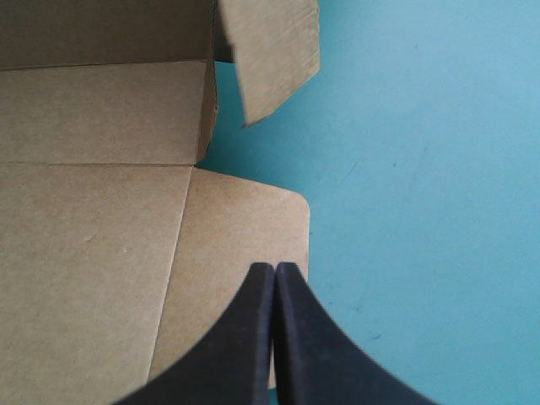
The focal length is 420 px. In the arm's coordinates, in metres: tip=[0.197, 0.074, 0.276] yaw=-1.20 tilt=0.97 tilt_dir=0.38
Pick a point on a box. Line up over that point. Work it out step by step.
Box: at (130, 245)
Spot straight below the gripper: (269, 396)
Offset right in the image ≈ -0.104 m
Offset up in the image ≈ 0.092 m
Image right, in the arm's axes = (cos(yaw), sin(yaw)) = (cos(-1.20), sin(-1.20)) = (0.362, -0.932)
Image up, in the arm's axes = (-sin(yaw), cos(yaw)) = (0.932, 0.362)
Move = offset right · image right + offset up · image up = -0.104 · (0.362, -0.932) + 0.092 · (0.932, 0.362) = (0.048, 0.130) m
New position = tip + move = (0.197, 0.074) + (0.048, 0.130) = (0.245, 0.204) m
Length of the move = √(0.048² + 0.130²) = 0.139 m
Lined up before the move (within 0.02 m)? 0.139 ≥ 0.02, so no
